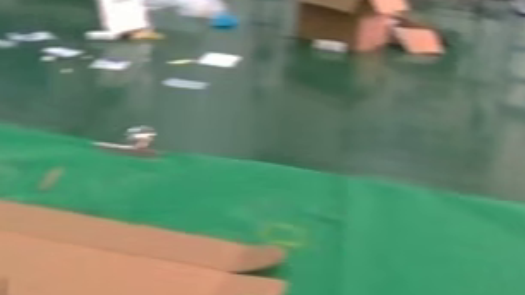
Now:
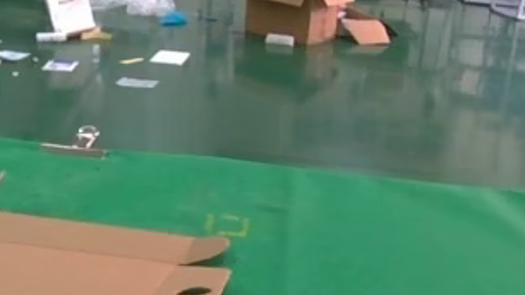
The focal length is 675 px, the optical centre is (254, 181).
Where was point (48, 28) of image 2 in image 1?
[100, 26]
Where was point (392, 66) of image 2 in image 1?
[441, 75]
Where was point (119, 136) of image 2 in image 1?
[167, 136]
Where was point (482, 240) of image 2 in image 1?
out of view
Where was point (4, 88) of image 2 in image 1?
[54, 84]
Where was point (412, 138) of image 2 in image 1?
[461, 150]
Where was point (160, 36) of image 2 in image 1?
[210, 38]
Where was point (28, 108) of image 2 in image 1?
[77, 105]
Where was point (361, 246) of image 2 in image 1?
[419, 262]
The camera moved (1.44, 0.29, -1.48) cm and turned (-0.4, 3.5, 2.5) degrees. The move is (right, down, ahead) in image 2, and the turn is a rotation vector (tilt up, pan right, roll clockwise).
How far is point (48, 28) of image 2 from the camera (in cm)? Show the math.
Match in image 1: (100, 26)
Lens distortion: small
With the camera's turn undone = (100, 26) rotated by (0.4, -3.5, -2.5) degrees = (49, 26)
Disparity in y = 26 - 28 = -2 px, too small to triangulate
Estimated depth ~ 410.3 cm
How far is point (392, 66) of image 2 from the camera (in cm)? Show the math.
Match in image 1: (441, 75)
Lens distortion: small
With the camera's turn undone = (441, 75) rotated by (0.4, -3.5, -2.5) degrees = (393, 65)
Disparity in x = 393 - 392 = 1 px, too small to triangulate
Estimated depth ~ 390.8 cm
